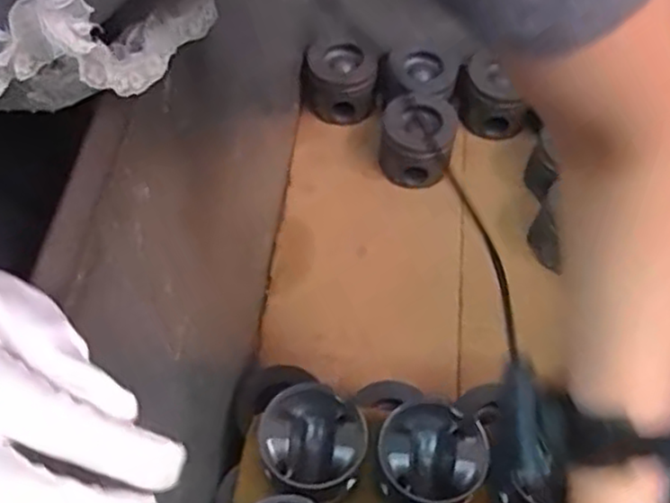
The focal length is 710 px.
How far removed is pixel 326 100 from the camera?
941 mm

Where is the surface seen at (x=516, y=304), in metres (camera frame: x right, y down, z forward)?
(0.221, 0.067, 0.870)

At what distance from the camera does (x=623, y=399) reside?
1.168 feet

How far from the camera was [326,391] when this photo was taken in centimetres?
60.0

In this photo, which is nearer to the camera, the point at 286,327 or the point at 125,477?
the point at 125,477

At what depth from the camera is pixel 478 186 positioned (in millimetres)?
931

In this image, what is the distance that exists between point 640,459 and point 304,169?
0.627 metres

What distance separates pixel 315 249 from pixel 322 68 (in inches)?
9.51

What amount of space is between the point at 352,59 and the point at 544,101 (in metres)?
0.608

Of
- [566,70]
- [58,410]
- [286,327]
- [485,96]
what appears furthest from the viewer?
[485,96]

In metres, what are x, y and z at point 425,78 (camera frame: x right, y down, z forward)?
(0.112, -0.211, 0.917)

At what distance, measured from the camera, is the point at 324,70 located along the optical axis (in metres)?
0.936

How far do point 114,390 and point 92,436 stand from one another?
0.062 feet

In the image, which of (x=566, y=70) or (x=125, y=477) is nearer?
(x=125, y=477)

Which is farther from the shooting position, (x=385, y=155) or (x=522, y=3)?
(x=385, y=155)

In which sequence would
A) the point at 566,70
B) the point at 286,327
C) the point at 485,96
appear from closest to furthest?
the point at 566,70
the point at 286,327
the point at 485,96

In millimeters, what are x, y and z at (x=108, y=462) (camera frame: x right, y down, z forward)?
(-82, 77, 249)

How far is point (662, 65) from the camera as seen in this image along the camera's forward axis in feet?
1.082

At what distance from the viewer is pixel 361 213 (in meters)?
0.880

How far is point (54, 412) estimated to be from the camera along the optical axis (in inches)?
9.57

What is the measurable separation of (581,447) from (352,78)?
25.71 inches

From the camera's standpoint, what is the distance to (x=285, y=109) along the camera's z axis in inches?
36.77

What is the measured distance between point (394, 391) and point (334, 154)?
1.197ft
